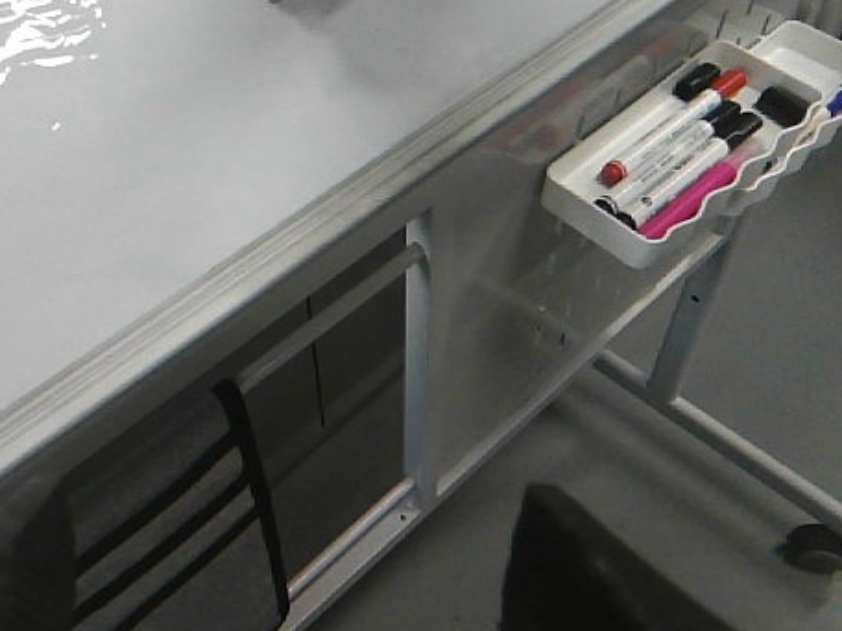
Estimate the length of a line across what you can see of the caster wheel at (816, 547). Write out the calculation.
True span ≈ 5.9 cm
Edges: (816, 524), (816, 572)
Span in the image = 572 - 524 = 48 px
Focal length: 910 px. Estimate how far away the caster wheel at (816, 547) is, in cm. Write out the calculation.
Depth = focal length × true span / span in the image = 910 × 5.9 / 48 = 111.9 cm
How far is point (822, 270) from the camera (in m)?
1.374
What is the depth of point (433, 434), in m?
0.654
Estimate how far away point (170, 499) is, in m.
0.447
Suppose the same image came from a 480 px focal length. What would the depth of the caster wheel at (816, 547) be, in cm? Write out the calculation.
Depth = focal length × true span / span in the image = 480 × 5.9 / 48 = 59.0 cm
